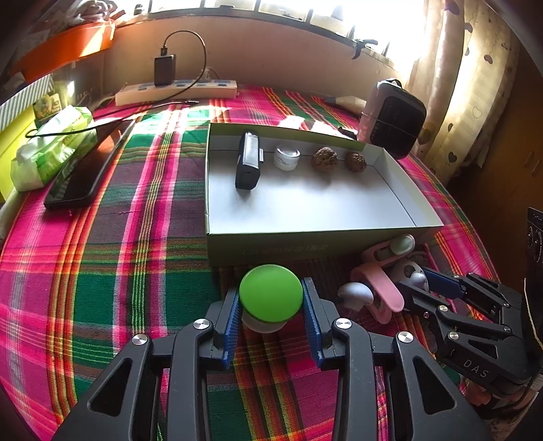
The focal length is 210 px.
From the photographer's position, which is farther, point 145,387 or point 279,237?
point 279,237

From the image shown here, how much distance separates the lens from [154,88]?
0.936ft

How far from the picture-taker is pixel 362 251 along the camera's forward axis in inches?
6.32

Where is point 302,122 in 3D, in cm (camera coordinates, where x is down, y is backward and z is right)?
(-18.4, -32.1, 5.3)

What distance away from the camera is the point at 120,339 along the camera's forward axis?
3.51 inches

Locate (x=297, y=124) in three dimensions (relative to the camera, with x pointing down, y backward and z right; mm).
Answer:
(-175, -312, 44)

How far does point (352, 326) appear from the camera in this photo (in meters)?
0.075

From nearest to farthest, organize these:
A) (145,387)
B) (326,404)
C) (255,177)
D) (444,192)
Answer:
(145,387), (326,404), (255,177), (444,192)

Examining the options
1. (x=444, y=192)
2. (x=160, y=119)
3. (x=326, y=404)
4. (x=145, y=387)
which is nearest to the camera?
(x=145, y=387)

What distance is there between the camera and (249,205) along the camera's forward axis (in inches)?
6.82

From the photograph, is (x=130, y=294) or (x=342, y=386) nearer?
(x=342, y=386)

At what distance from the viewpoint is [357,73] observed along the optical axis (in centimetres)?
45.7

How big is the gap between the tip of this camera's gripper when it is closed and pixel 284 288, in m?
0.028

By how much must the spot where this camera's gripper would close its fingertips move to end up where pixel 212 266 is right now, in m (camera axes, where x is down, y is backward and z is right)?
(-0.010, -0.004, -0.039)

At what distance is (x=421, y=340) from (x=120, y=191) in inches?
11.80

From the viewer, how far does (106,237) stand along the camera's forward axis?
4.96 inches

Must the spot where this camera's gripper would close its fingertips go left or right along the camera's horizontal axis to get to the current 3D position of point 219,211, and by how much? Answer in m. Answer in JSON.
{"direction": "left", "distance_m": 0.041}

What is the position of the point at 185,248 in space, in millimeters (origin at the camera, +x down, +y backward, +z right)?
(13, -138, -60)

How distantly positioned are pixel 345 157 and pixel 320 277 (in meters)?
0.171

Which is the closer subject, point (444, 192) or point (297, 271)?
point (297, 271)

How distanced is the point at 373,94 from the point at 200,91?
12.03 inches

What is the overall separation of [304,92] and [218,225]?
0.531 metres

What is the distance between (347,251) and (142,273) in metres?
0.152

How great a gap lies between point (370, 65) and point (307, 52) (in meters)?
0.213

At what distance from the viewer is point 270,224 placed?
0.166 metres

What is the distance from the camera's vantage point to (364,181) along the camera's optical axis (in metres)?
0.244

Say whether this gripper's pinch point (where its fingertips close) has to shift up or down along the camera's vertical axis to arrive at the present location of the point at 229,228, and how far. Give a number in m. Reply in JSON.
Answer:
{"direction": "up", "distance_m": 0.036}
